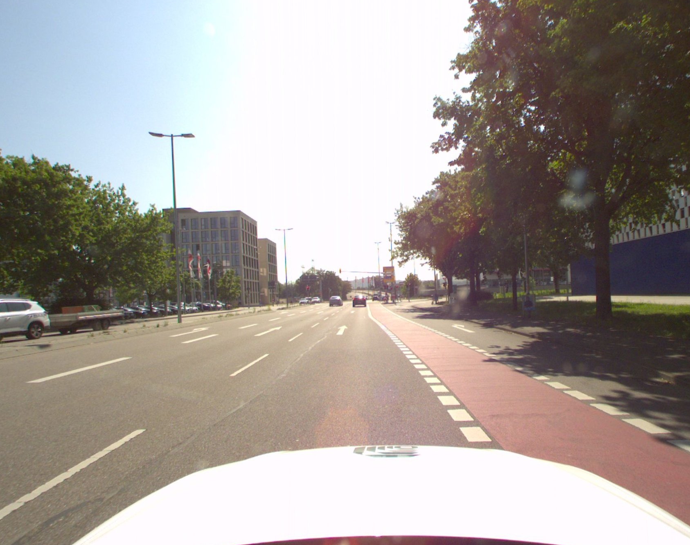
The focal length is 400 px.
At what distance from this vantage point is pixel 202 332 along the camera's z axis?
1800 cm

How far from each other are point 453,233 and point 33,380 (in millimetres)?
25012

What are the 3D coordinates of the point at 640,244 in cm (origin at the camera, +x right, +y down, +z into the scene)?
(2539, -236, 3197)

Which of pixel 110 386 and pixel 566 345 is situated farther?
pixel 566 345

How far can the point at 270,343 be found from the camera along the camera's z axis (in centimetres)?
1357

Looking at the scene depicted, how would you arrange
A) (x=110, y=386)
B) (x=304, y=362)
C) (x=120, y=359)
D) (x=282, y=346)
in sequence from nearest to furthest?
(x=110, y=386), (x=304, y=362), (x=120, y=359), (x=282, y=346)

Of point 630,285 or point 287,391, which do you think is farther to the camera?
point 630,285

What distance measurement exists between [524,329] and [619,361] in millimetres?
6971

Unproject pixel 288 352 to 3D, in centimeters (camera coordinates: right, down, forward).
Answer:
(-147, 217, 1084)

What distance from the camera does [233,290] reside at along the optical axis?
69.4 meters

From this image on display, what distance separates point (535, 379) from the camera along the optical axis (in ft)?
21.6

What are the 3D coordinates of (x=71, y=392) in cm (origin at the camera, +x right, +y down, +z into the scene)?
(-442, 197, 683)

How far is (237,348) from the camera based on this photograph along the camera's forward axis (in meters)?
12.1

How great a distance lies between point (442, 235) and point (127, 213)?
26.6m

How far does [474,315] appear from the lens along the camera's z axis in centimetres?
2508

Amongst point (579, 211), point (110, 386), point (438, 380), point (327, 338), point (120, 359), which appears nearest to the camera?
point (438, 380)

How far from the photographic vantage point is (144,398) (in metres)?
6.31

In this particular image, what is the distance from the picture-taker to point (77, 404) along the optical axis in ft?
19.8

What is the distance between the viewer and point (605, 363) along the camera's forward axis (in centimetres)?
784

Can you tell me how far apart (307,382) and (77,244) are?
32.1 metres

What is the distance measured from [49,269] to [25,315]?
1478 cm

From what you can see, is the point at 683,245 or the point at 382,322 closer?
the point at 382,322

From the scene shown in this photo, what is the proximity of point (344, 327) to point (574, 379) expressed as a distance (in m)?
13.1
